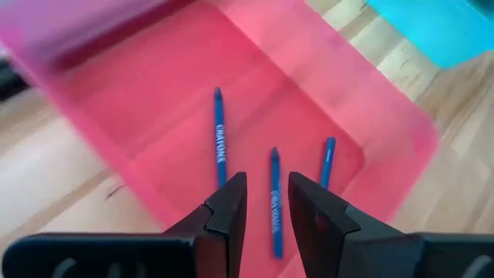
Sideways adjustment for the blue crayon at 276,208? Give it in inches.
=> right 0.5 in
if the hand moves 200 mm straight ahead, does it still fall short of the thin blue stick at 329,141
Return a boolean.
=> false
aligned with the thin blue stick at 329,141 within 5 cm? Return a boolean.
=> false
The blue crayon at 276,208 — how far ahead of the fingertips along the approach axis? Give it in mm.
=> ~79 mm
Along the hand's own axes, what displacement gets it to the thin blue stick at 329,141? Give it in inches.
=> right 2.6 in; down 1.0 in; forward 4.9 in
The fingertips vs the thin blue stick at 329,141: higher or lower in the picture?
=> lower
